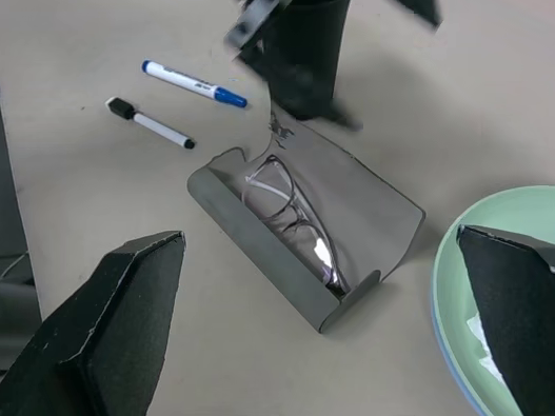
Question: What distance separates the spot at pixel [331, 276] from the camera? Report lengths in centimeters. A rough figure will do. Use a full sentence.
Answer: From the viewpoint of this photo, the spot at pixel [331, 276] is 28 centimeters away.

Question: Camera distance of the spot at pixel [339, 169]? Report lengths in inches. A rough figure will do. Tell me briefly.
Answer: The spot at pixel [339, 169] sits 12 inches from the camera.

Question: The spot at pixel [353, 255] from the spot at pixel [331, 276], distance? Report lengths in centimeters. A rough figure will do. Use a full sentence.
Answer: Measured in 3D, the distance from the spot at pixel [353, 255] to the spot at pixel [331, 276] is 3 centimeters.

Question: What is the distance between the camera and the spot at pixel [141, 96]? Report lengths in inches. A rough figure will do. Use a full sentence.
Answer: Looking through the camera, the spot at pixel [141, 96] is about 16 inches away.

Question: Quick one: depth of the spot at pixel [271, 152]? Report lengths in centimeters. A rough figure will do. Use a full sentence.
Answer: The estimated depth of the spot at pixel [271, 152] from the camera is 36 centimeters.

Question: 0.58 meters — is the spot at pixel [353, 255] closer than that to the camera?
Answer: Yes.

